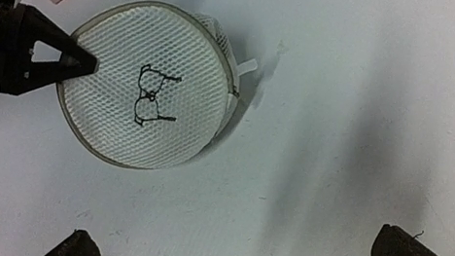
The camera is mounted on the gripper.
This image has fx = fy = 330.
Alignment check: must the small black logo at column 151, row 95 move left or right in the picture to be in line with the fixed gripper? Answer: right
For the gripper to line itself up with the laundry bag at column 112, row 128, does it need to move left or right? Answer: left
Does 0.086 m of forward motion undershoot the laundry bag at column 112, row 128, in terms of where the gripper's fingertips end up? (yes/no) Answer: Yes
